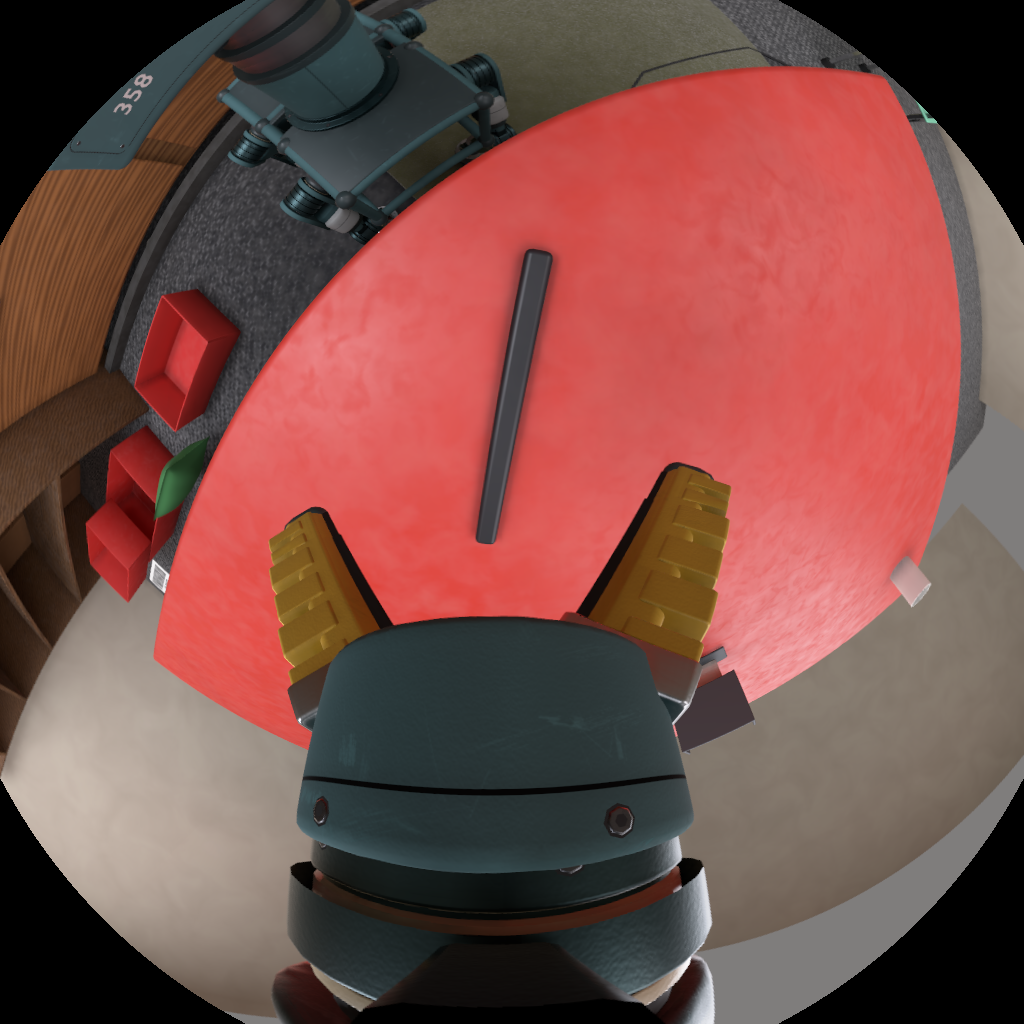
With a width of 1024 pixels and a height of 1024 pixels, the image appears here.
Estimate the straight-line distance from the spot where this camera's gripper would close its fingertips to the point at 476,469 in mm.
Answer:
208

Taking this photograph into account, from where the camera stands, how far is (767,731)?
2.128 metres

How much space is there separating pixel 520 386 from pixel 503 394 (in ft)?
0.050

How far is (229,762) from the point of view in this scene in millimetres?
1377

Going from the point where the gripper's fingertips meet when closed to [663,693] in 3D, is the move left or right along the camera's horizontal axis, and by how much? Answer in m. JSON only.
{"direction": "right", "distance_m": 0.031}

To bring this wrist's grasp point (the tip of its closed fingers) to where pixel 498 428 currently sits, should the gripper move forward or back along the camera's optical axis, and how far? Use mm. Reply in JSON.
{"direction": "forward", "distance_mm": 167}

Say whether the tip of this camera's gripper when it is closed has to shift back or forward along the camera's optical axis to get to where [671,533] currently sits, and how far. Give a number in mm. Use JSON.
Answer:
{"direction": "back", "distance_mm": 40}

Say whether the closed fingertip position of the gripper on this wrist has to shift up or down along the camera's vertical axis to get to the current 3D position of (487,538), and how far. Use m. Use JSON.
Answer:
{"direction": "down", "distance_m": 0.024}

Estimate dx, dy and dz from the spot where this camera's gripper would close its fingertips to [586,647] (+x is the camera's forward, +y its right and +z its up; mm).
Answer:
(-74, 17, -16)

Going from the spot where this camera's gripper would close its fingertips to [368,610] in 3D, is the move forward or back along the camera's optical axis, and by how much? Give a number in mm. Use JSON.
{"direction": "back", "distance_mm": 45}

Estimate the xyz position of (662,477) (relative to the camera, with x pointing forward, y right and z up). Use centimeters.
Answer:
(10.1, 4.7, 1.1)

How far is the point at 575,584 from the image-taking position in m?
0.416

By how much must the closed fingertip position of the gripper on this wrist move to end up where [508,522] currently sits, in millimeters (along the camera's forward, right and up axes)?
(239, 3, -8)

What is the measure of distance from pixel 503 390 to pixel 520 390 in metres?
0.014

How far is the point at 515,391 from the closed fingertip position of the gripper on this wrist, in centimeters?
17.9

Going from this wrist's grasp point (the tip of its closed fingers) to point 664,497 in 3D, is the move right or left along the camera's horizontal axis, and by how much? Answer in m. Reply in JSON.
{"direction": "right", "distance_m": 0.049}

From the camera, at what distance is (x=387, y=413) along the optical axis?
0.929 ft

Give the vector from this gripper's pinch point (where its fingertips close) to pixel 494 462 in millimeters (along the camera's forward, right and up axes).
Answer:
(185, -9, 46)

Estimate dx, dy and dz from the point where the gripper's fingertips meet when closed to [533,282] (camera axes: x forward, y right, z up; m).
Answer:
(0.098, 0.022, 0.171)

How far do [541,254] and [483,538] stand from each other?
0.265 metres
